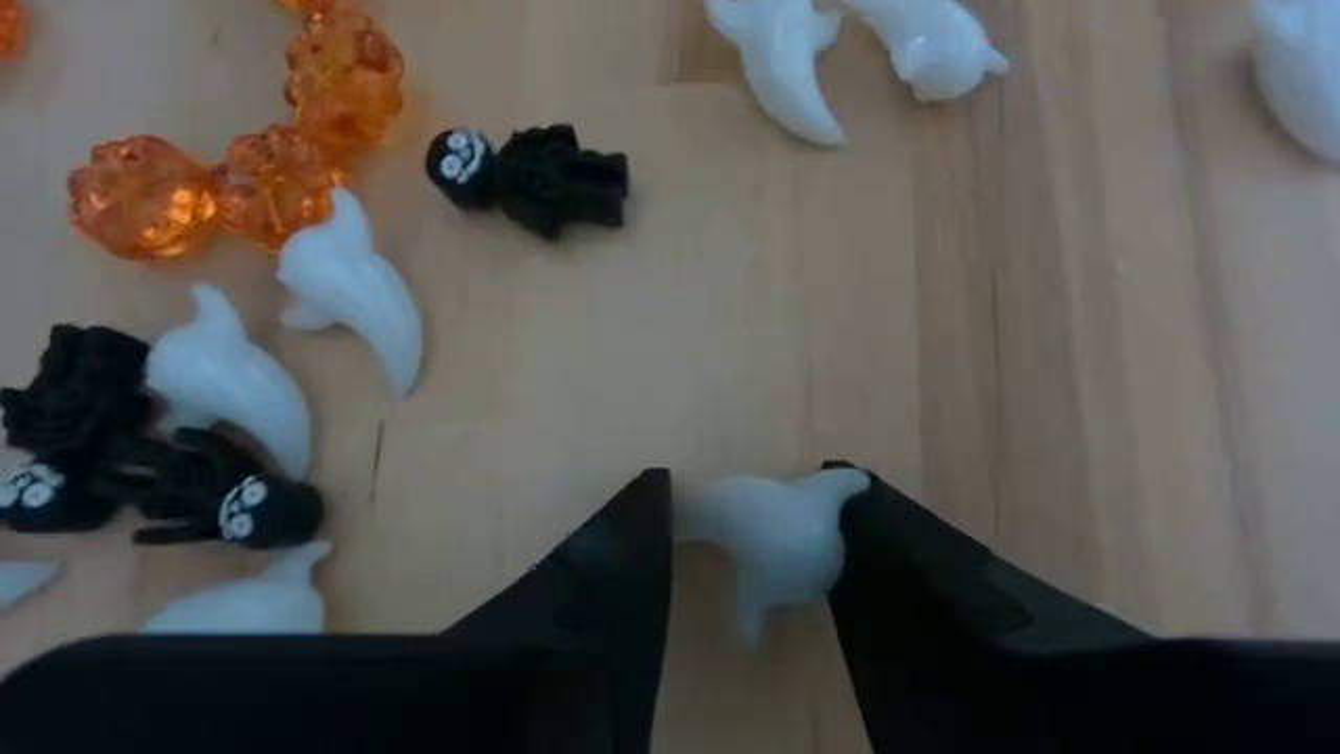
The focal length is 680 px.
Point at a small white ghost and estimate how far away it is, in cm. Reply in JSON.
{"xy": [765, 520], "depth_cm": 9.9}
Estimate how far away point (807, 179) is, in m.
0.124
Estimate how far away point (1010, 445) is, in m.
0.112
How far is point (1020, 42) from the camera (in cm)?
12.9
